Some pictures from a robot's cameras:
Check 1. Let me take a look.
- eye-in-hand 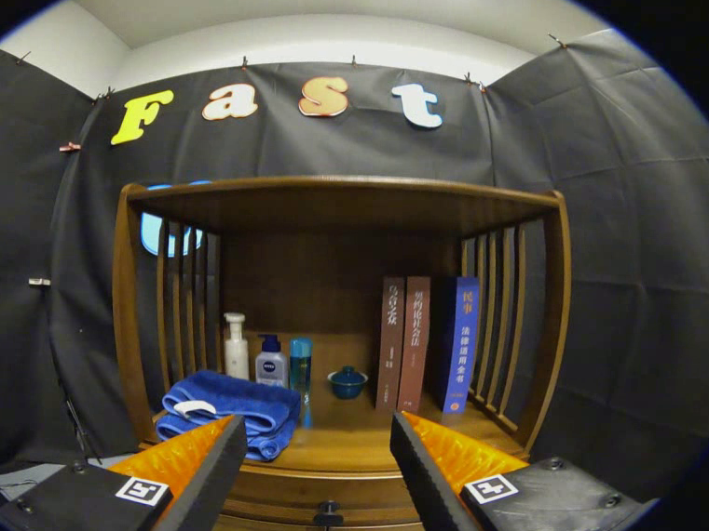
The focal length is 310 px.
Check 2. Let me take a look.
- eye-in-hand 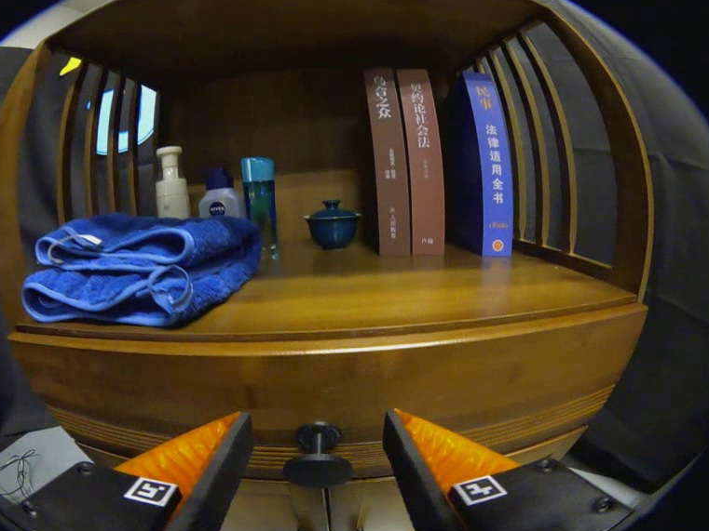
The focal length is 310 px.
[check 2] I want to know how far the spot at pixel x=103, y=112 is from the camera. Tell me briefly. Roughly 24.8 cm from the viewpoint.
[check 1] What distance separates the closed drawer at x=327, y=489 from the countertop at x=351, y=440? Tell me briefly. Around 10.4 cm.
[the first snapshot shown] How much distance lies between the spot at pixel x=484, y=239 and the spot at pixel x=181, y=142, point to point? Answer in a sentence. They're about 119.3 cm apart.
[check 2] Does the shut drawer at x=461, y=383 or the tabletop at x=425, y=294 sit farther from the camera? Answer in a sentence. The tabletop lies farther out.
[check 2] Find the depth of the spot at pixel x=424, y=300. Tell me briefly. Depth: 19.4 cm.
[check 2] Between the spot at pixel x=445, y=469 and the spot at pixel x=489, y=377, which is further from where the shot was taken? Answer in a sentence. The more distant is the spot at pixel x=489, y=377.
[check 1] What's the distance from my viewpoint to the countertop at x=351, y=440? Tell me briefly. Looks like 36.4 cm.
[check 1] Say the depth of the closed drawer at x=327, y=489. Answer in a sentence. It's roughly 26.5 cm from the lens.
